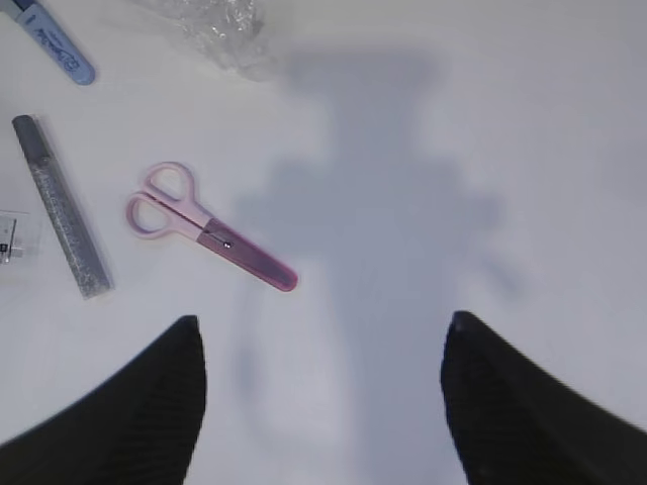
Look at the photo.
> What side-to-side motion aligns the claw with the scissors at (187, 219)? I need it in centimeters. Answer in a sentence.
The off-center distance of the scissors at (187, 219) from the gripper centerline is 8.3 cm to the left.
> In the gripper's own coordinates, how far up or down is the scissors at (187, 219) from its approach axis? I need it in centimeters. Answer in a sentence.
The up/down move of the end effector in its own frame that lines it up with the scissors at (187, 219) is 5.7 cm down.
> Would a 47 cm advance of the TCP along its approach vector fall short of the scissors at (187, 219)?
no
